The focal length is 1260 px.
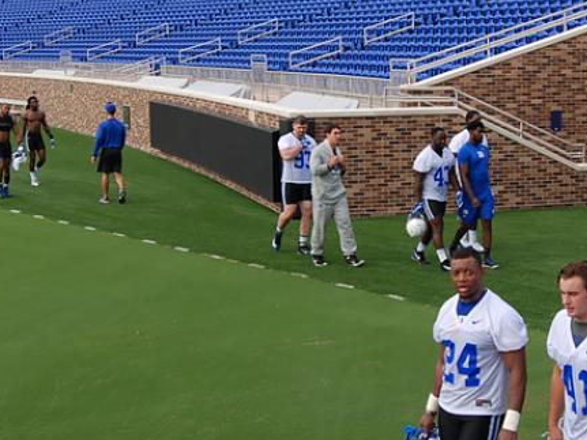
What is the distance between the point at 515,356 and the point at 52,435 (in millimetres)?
3973

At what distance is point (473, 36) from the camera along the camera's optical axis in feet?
80.1

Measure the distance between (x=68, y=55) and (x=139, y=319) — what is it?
27532 mm

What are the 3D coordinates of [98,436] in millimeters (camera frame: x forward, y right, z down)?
(9008, -1351, 1514)

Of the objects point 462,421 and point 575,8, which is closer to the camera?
point 462,421

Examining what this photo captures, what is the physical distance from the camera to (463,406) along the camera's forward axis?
6.55 m

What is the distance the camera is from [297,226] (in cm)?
1803

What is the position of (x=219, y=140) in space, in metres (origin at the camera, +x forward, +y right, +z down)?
(22.96, -1.31, -1.42)

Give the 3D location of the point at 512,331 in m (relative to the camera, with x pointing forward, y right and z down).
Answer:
(6.40, 1.12, 0.57)

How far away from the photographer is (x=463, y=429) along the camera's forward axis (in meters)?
6.55

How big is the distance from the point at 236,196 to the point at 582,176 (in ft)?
18.9

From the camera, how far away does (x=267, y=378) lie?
406 inches

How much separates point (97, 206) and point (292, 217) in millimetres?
5228

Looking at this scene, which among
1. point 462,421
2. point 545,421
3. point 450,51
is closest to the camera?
point 462,421

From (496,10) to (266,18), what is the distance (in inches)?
402

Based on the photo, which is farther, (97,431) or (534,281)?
(534,281)

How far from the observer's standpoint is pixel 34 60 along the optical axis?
133 feet

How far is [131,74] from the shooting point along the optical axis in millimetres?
33252

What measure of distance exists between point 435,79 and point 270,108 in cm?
296

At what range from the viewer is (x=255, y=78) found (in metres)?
26.1

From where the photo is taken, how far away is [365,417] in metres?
9.27

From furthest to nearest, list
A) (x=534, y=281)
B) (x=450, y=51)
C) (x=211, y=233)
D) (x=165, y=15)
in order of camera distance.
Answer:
(x=165, y=15), (x=450, y=51), (x=211, y=233), (x=534, y=281)

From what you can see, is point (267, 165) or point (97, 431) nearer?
point (97, 431)
